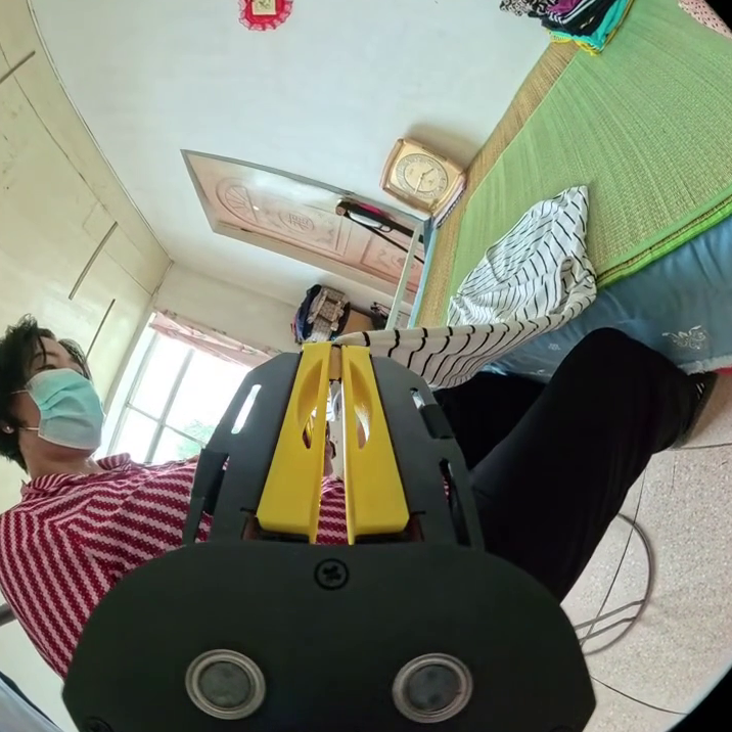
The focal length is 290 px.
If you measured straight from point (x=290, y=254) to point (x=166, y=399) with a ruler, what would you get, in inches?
Roughly 86.6 in.
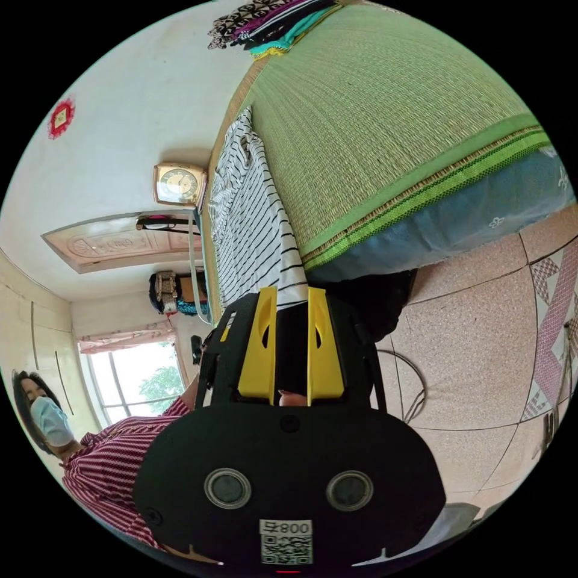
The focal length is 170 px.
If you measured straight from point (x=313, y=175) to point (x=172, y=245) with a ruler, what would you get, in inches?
Roughly 76.0 in.
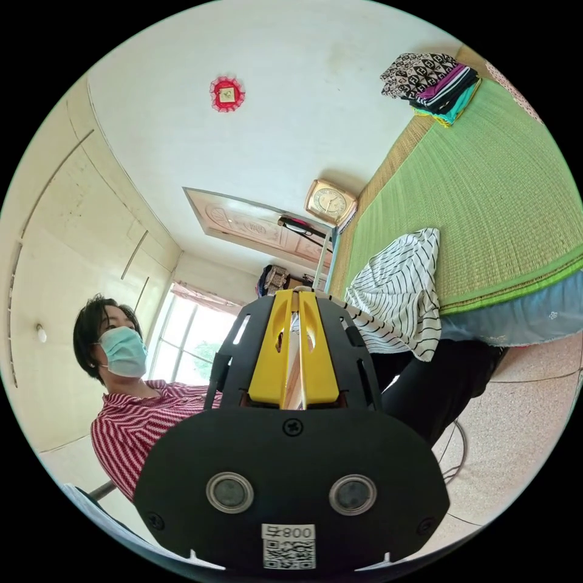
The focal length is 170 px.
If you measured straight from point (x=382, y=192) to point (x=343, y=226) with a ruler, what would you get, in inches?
Roughly 19.3 in.
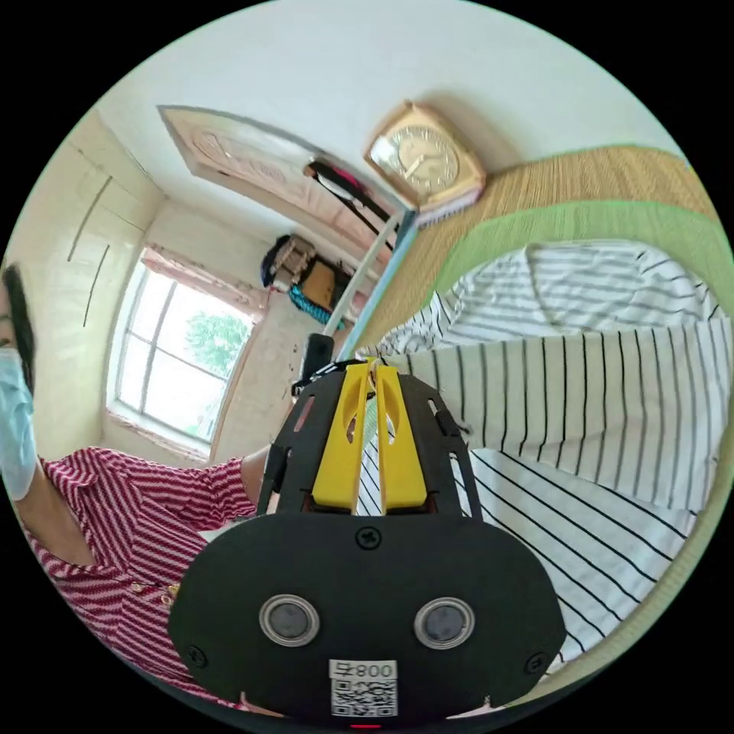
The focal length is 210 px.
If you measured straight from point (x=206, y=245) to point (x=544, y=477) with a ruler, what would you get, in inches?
Roughly 116.8 in.
